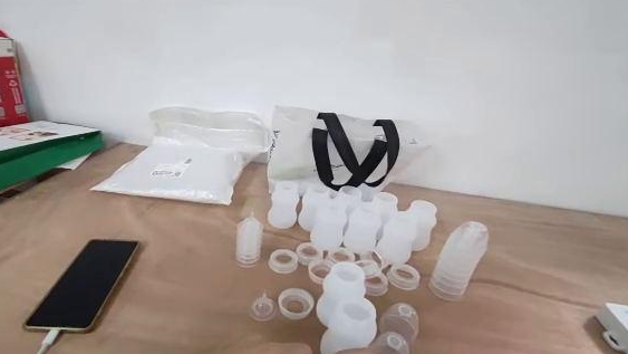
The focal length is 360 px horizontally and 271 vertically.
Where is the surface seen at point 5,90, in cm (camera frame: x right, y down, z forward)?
(-75.4, -26.9, 75.4)

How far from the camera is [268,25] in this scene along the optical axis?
658 millimetres

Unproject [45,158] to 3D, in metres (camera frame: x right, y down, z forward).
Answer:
(-0.594, -0.050, 0.730)

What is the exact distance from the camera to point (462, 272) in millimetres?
545

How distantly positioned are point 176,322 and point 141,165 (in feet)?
1.40

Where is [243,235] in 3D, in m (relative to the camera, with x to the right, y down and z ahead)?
(-0.105, 0.109, 0.542)

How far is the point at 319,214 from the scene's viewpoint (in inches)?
23.73

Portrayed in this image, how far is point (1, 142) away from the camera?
2.177ft

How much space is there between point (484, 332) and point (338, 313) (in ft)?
0.74

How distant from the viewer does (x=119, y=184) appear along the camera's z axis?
68.4 cm

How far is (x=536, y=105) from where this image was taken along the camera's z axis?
70.0 cm

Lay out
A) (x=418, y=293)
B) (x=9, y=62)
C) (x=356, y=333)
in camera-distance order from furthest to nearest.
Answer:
(x=9, y=62) → (x=418, y=293) → (x=356, y=333)

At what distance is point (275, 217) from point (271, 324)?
213mm

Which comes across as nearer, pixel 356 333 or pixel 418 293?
pixel 356 333

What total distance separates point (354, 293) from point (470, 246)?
18.6 cm

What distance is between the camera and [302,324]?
19.48 inches

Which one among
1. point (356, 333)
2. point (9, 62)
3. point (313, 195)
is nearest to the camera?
point (356, 333)

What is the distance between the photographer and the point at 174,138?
85.0 cm

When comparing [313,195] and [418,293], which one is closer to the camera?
[418,293]

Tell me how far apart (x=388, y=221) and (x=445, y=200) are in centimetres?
29.9

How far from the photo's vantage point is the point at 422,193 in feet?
2.79

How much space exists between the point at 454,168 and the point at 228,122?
519 millimetres
